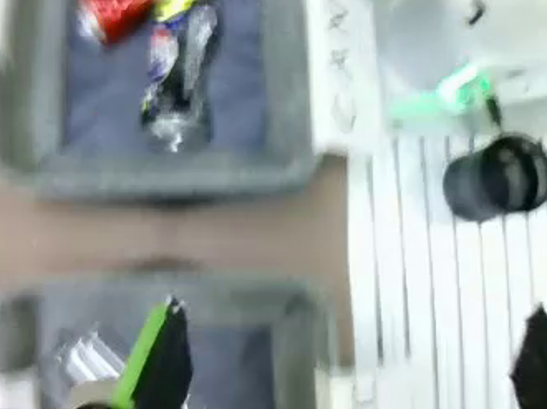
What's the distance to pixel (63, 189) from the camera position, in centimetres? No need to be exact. It's roughly 36 cm from the lens.
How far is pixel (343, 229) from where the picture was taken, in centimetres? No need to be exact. Roughly 47 cm from the viewpoint.
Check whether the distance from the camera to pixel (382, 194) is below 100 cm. Yes
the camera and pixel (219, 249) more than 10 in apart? Yes
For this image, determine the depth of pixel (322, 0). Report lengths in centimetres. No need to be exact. 38 cm or so.
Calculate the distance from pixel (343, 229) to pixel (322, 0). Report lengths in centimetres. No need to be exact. 18 cm or so.
